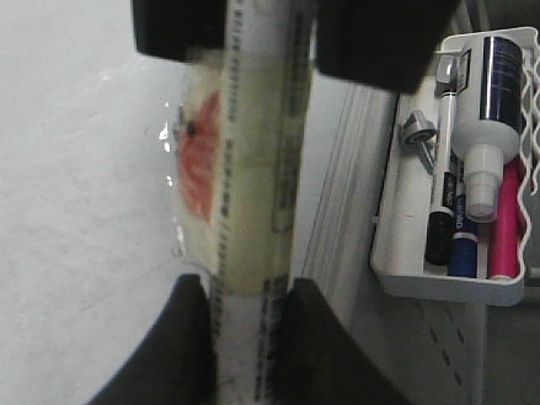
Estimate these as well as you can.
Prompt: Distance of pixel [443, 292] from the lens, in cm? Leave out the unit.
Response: 37.9

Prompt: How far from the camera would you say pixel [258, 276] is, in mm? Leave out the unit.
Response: 105

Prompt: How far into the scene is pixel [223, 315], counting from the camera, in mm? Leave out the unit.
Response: 107

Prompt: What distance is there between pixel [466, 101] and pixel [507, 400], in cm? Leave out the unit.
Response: 83.4

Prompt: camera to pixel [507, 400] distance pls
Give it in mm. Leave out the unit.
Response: 1089

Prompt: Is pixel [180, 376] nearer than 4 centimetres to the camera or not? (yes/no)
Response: no

